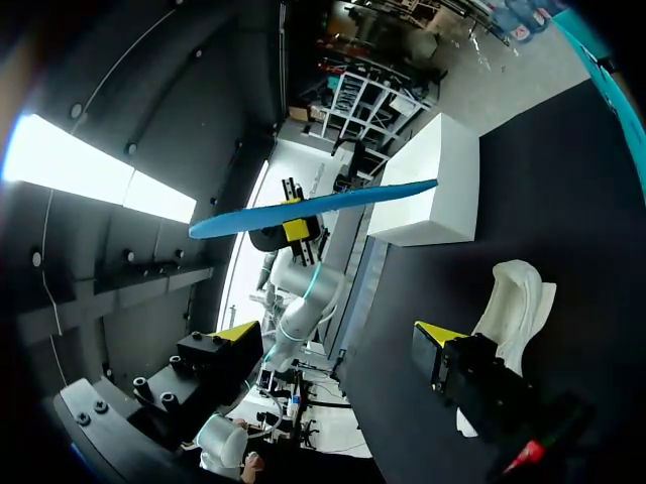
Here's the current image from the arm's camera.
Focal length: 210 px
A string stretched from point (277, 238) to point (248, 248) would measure 4.70 m.
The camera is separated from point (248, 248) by 4.60 m.
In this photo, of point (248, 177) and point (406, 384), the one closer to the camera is point (406, 384).
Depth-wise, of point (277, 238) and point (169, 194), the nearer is point (277, 238).
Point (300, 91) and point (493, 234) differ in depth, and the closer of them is point (493, 234).
